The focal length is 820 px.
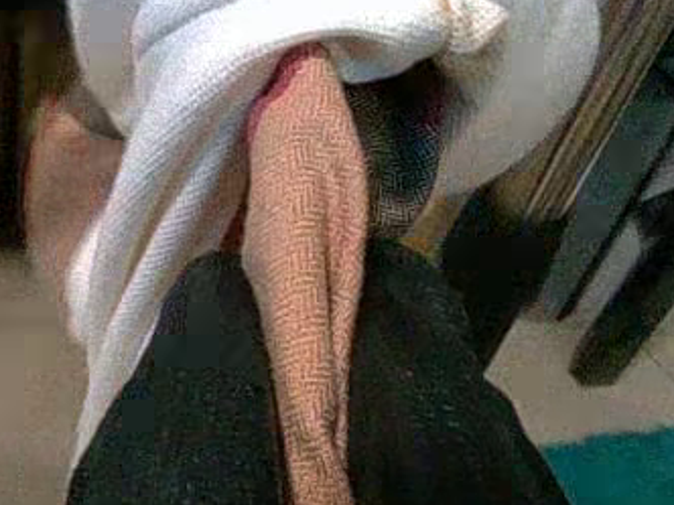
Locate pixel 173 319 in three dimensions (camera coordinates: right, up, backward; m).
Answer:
(-0.014, -0.006, -0.070)

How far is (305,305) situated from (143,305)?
46 millimetres

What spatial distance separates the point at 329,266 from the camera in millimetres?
75

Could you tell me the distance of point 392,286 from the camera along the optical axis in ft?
0.25

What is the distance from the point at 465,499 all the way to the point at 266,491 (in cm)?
1.4

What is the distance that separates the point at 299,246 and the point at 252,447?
2.0 cm

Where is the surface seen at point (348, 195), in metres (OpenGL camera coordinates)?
(0.001, 0.005, -0.079)

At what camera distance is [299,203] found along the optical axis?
76mm

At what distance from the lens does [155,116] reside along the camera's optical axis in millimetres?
95

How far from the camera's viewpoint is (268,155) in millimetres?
81

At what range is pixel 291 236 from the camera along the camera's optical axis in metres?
0.07

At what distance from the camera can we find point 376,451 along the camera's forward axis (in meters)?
0.07

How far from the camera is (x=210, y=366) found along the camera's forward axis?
6.5 centimetres

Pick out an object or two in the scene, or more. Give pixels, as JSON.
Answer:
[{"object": "hanger", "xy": [305, 246]}]
